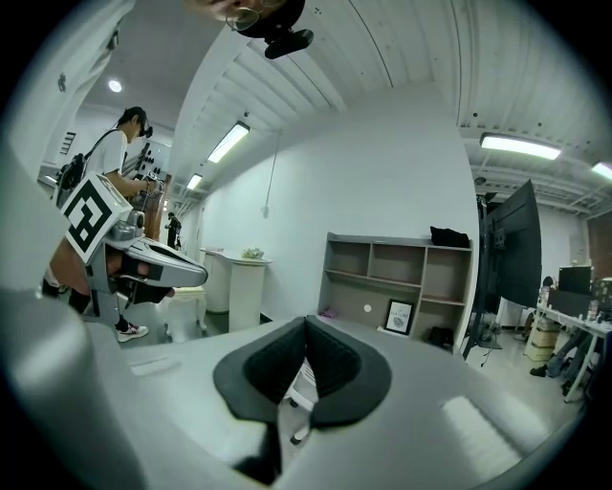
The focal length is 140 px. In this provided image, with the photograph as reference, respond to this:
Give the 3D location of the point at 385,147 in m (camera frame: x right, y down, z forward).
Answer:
(0.620, -0.757, 0.910)

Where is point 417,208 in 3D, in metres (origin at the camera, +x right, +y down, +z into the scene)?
(0.711, -0.238, 0.771)

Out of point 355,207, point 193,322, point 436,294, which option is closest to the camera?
point 436,294

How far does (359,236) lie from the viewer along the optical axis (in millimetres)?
996

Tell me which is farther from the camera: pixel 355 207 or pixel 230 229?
pixel 230 229

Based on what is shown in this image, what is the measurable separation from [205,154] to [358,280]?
11.655 ft

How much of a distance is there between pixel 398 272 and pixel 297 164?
1.435 meters

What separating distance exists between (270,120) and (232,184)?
145.4 centimetres

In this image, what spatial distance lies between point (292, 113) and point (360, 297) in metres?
2.295

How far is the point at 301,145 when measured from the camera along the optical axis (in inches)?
58.79

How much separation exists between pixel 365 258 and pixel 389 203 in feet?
1.368

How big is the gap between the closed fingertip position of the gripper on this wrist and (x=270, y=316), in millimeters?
1602

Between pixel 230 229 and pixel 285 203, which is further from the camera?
pixel 230 229

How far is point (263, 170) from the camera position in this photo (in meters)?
1.924

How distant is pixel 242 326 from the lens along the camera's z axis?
1.102 m

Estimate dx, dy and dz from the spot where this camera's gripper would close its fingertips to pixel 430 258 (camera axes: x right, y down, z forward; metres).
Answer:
(0.746, 0.026, 0.589)

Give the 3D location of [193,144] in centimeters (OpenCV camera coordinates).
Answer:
(-211.2, -191.3, 197.2)

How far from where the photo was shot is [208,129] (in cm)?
170.5

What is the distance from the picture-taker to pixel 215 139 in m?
1.964

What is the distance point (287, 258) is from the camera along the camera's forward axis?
1.414 meters

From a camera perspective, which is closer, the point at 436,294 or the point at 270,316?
the point at 436,294

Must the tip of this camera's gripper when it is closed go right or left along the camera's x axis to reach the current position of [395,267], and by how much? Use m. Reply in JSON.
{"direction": "right", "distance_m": 0.571}

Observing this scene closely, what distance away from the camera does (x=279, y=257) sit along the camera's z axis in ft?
4.874

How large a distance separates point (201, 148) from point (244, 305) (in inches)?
119.71

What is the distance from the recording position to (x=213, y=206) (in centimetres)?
323.2

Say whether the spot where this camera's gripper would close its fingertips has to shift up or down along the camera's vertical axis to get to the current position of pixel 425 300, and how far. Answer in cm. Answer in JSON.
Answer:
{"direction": "down", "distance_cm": 23.5}

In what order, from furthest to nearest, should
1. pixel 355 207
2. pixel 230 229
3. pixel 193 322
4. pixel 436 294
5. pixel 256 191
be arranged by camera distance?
pixel 230 229
pixel 256 191
pixel 193 322
pixel 355 207
pixel 436 294
